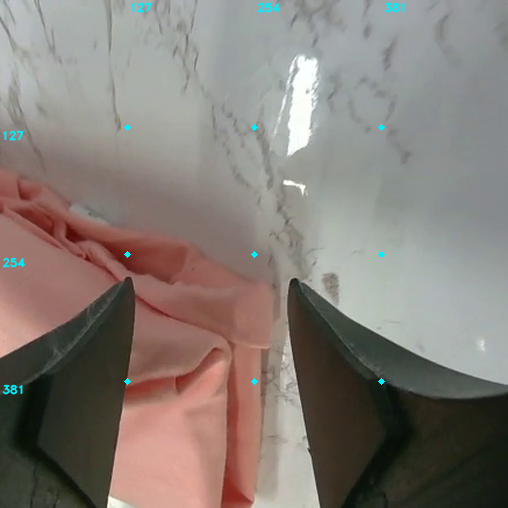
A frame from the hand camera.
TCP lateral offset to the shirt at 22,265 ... left by 3.3 in
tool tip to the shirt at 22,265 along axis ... 1.6 in
